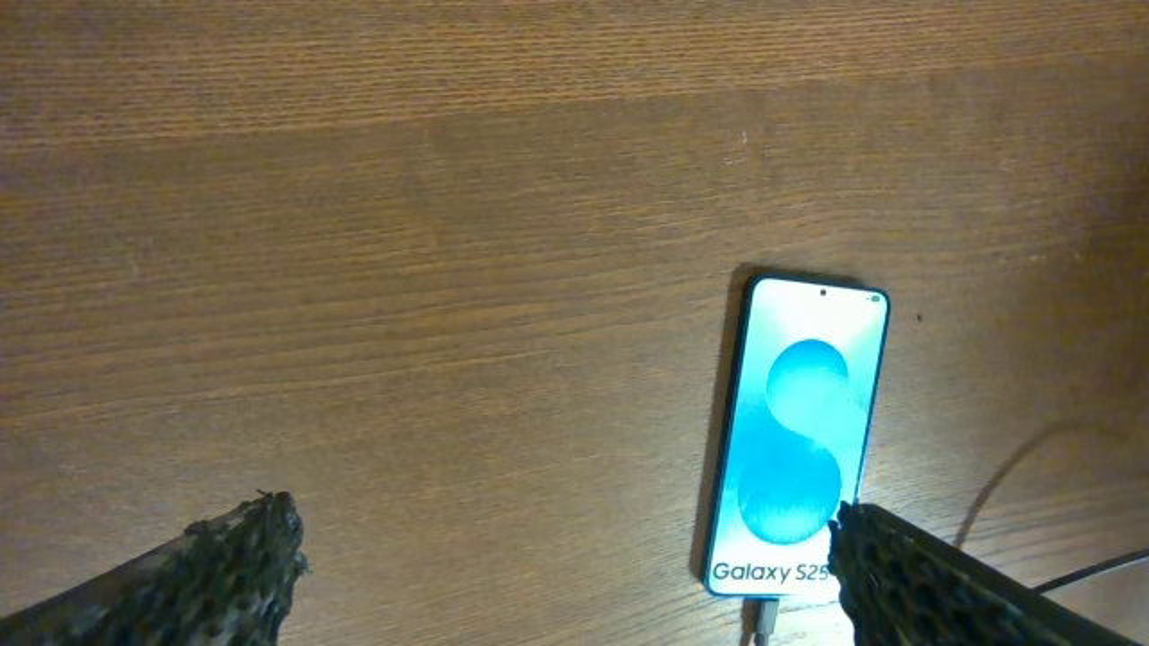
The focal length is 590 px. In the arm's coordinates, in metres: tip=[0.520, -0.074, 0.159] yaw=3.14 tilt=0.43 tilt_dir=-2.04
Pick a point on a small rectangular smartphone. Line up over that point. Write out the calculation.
Small rectangular smartphone: at (812, 334)
Spot straight below the gripper: (496, 372)
Error right in the picture ≈ 0.149 m
Error up in the picture ≈ 0.016 m
Picture right, in the arm's axes = (cos(yaw), sin(yaw)) = (cos(3.14), sin(3.14)) = (-1.000, 0.002)
Picture up, in the arm's axes = (-sin(yaw), cos(yaw)) = (-0.002, -1.000)
Move = error right × picture right + error up × picture up = 0.149 × (-1.000, 0.002) + 0.016 × (-0.002, -1.000) = (-0.149, -0.016) m
Target = tip + move = (0.520, -0.074) + (-0.149, -0.016) = (0.371, -0.090) m
Distance to move = √((-0.149)² + (-0.016)²) = 0.150 m
Lined up before the move (within 0.02 m)? 0.150 ≥ 0.02, so no
